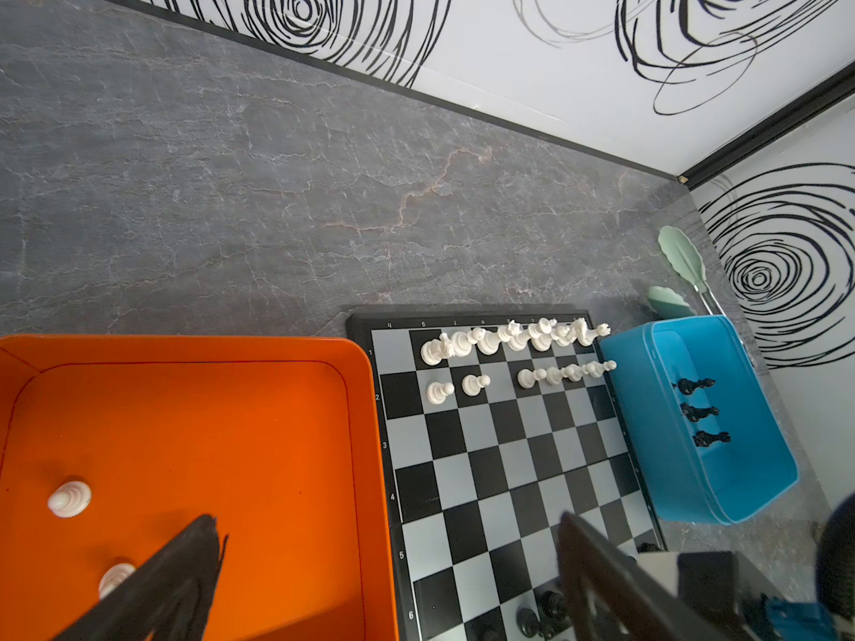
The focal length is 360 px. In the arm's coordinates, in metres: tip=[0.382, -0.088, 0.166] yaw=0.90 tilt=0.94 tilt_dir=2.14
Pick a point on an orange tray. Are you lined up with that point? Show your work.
Orange tray: pixel (228, 428)
Where the gripper would land if it went straight down: (286, 508)
Gap right in the image ≈ -0.040 m
Gap up in the image ≈ 0.044 m
Image right, in the arm's axes = (cos(yaw), sin(yaw)) = (cos(0.90), sin(0.90)) = (0.622, 0.783)
Image up, in the arm's axes = (-sin(yaw), cos(yaw)) = (-0.783, 0.622)
Move = gap right × image right + gap up × image up = -0.040 × (0.622, 0.783) + 0.044 × (-0.783, 0.622) = (-0.059, -0.004) m
Target = tip + move = (0.382, -0.088) + (-0.059, -0.004) = (0.323, -0.092) m
Distance to move = √((-0.059)² + (-0.004)²) = 0.059 m
Lined up (within 0.02 m)? 0.059 ≥ 0.02, so no
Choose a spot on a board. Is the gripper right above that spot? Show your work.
Board: pixel (506, 457)
Where the gripper would land if it went straight down: (286, 508)
Gap right in the image ≈ 0.168 m
Gap up in the image ≈ 0.031 m
Image right, in the arm's axes = (cos(yaw), sin(yaw)) = (cos(0.90), sin(0.90)) = (0.622, 0.783)
Image up, in the arm's axes = (-sin(yaw), cos(yaw)) = (-0.783, 0.622)
Move = gap right × image right + gap up × image up = 0.168 × (0.622, 0.783) + 0.031 × (-0.783, 0.622) = (0.080, 0.151) m
Target = tip + move = (0.382, -0.088) + (0.080, 0.151) = (0.462, 0.063) m
Distance to move = √(0.080² + 0.151²) = 0.171 m
Lined up (within 0.02 m)? 0.171 ≥ 0.02, so no
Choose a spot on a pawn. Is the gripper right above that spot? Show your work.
Pawn: pixel (474, 383)
Where the gripper would land if it went straight down: (286, 508)
Gap right in the image ≈ 0.134 m
Gap up in the image ≈ 0.082 m
Image right, in the arm's axes = (cos(yaw), sin(yaw)) = (cos(0.90), sin(0.90)) = (0.622, 0.783)
Image up, in the arm's axes = (-sin(yaw), cos(yaw)) = (-0.783, 0.622)
Move = gap right × image right + gap up × image up = 0.134 × (0.622, 0.783) + 0.082 × (-0.783, 0.622) = (0.019, 0.156) m
Target = tip + move = (0.382, -0.088) + (0.019, 0.156) = (0.401, 0.068) m
Distance to move = √(0.019² + 0.156²) = 0.157 m
Lined up (within 0.02 m)? 0.157 ≥ 0.02, so no
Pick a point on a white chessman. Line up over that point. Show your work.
White chessman: pixel (595, 368)
Where the gripper would land if it went straight down: (286, 508)
Gap right in the image ≈ 0.288 m
Gap up in the image ≈ 0.113 m
Image right, in the arm's axes = (cos(yaw), sin(yaw)) = (cos(0.90), sin(0.90)) = (0.622, 0.783)
Image up, in the arm's axes = (-sin(yaw), cos(yaw)) = (-0.783, 0.622)
Move = gap right × image right + gap up × image up = 0.288 × (0.622, 0.783) + 0.113 × (-0.783, 0.622) = (0.091, 0.296) m
Target = tip + move = (0.382, -0.088) + (0.091, 0.296) = (0.473, 0.208) m
Distance to move = √(0.091² + 0.296²) = 0.310 m
Lined up before the move (within 0.02 m)? 0.310 ≥ 0.02, so no
